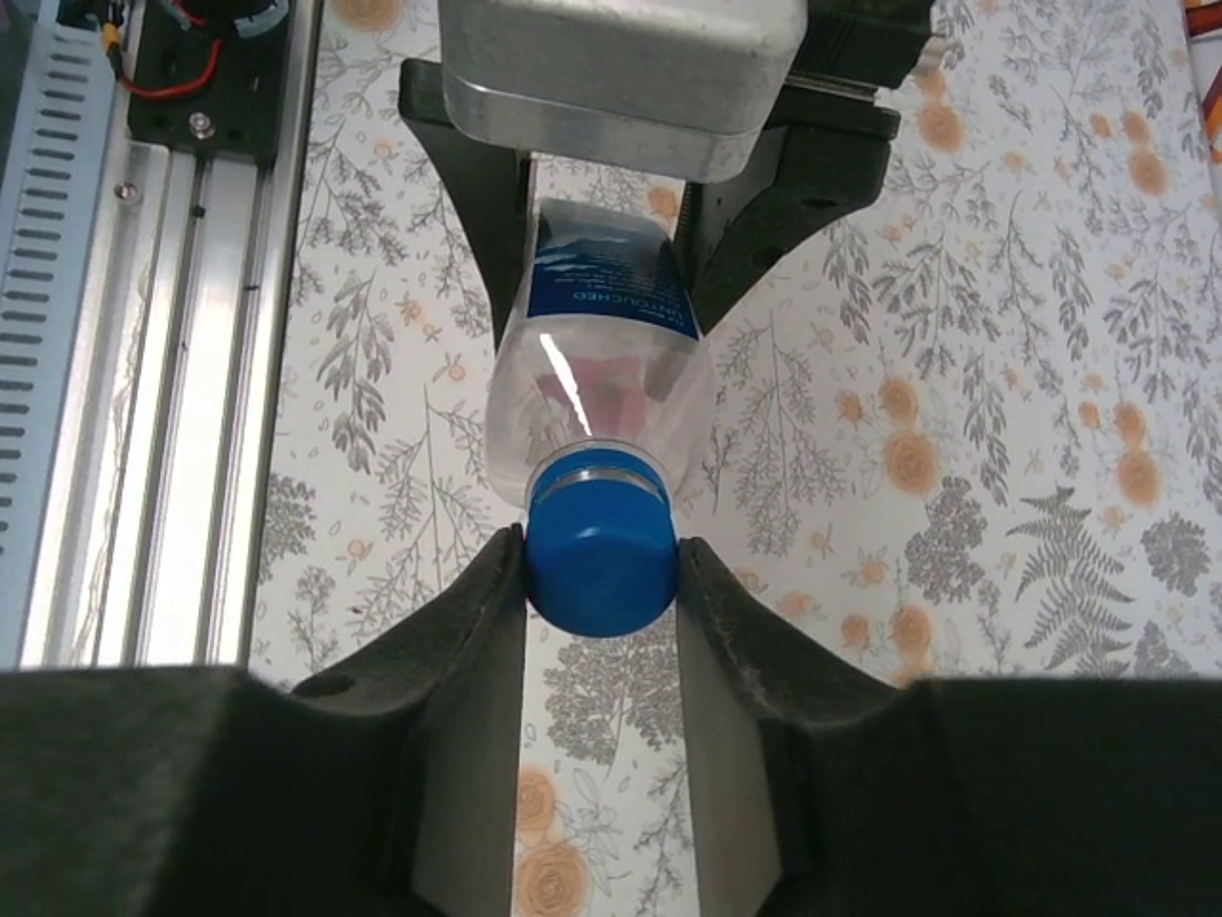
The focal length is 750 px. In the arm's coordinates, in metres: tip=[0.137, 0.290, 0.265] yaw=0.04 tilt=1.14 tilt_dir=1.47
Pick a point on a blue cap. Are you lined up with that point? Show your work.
Blue cap: pixel (600, 530)
Where the gripper would land if lowered straight down: (605, 552)
Error right in the image ≈ -0.005 m
Error up in the image ≈ 0.002 m
Image right, in the arm's axes = (cos(yaw), sin(yaw)) = (cos(0.04), sin(0.04)) = (0.999, 0.040)
Image up, in the arm's axes = (-sin(yaw), cos(yaw)) = (-0.040, 0.999)
Move = error right × image right + error up × image up = -0.005 × (0.999, 0.040) + 0.002 × (-0.040, 0.999) = (-0.005, 0.002) m
Goal = tip + move = (0.137, 0.290) + (-0.005, 0.002) = (0.132, 0.292) m
Distance to move = √((-0.005)² + 0.002²) = 0.005 m
Lined up (within 0.02 m)? 0.005 < 0.02, so yes
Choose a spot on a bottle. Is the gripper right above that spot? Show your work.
Bottle: pixel (600, 400)
Where the gripper would land if lowered straight down: (605, 552)
Error right in the image ≈ 0.000 m
Error up in the image ≈ 0.034 m
Image right, in the arm's axes = (cos(yaw), sin(yaw)) = (cos(0.04), sin(0.04)) = (0.999, 0.040)
Image up, in the arm's axes = (-sin(yaw), cos(yaw)) = (-0.040, 0.999)
Move = error right × image right + error up × image up = 0.000 × (0.999, 0.040) + 0.034 × (-0.040, 0.999) = (-0.001, 0.034) m
Goal = tip + move = (0.137, 0.290) + (-0.001, 0.034) = (0.136, 0.324) m
Distance to move = √((-0.001)² + 0.034²) = 0.034 m
Lined up (within 0.02 m)? 0.034 ≥ 0.02, so no
